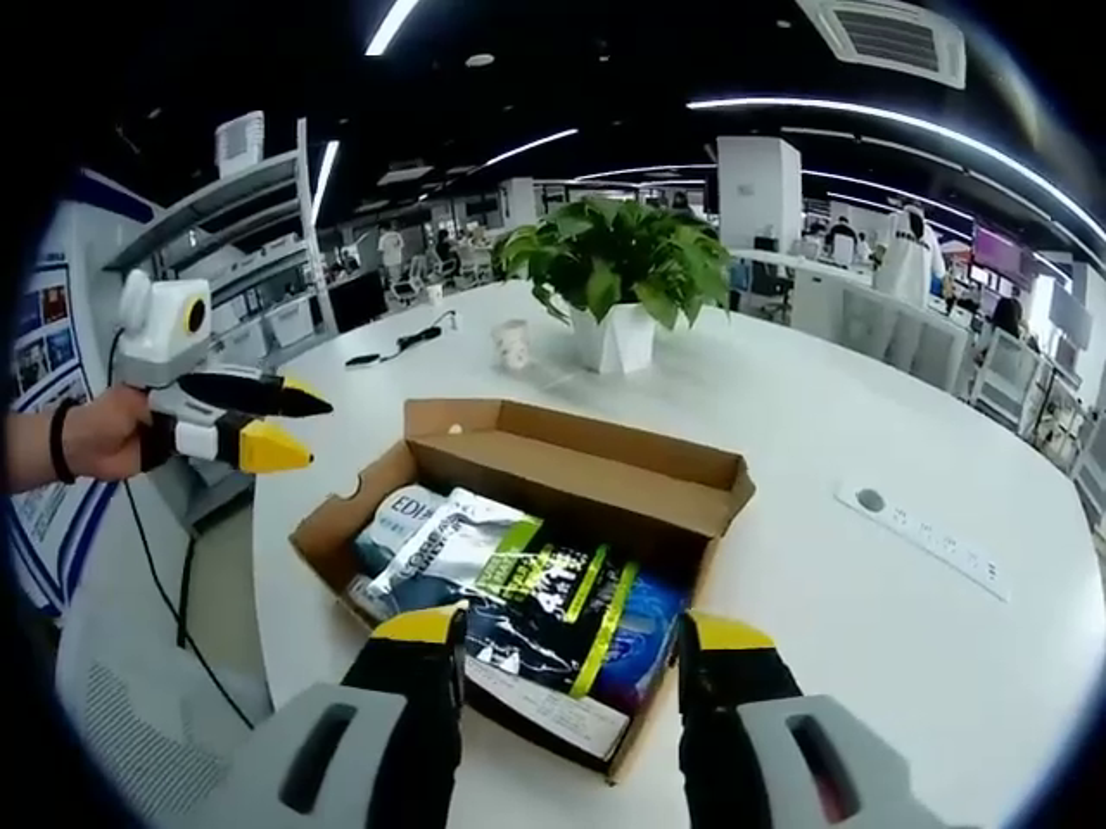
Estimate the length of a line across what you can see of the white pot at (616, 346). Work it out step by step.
Actual span ≈ 13.1 cm
Opposite edges: (576, 338), (652, 338)
Span in the image = 652 - 576 = 76 px
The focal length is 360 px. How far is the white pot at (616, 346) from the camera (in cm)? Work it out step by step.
Distance from the camera = focal length * actual span / span in the image = 360 * 13.1 / 76 = 62.1 cm
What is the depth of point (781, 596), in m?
0.248
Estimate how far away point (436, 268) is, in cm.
469.4
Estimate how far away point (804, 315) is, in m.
2.389
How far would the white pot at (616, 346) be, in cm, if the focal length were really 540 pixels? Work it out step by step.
Distance from the camera = focal length * actual span / span in the image = 540 * 13.1 / 76 = 93.1 cm
